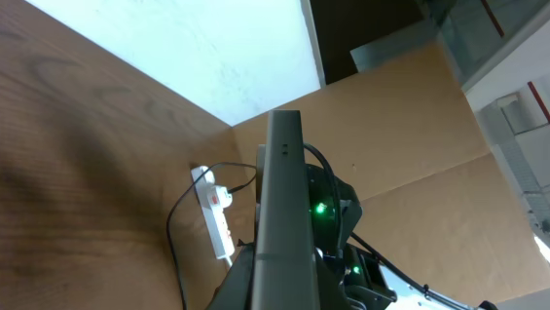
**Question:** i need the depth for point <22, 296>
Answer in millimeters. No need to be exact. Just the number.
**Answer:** 298

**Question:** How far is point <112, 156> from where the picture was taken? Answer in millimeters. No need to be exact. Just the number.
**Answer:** 488

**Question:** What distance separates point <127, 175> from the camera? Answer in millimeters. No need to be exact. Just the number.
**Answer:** 506

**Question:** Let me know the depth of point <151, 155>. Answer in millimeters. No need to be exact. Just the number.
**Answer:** 594

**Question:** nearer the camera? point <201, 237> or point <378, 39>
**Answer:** point <201, 237>

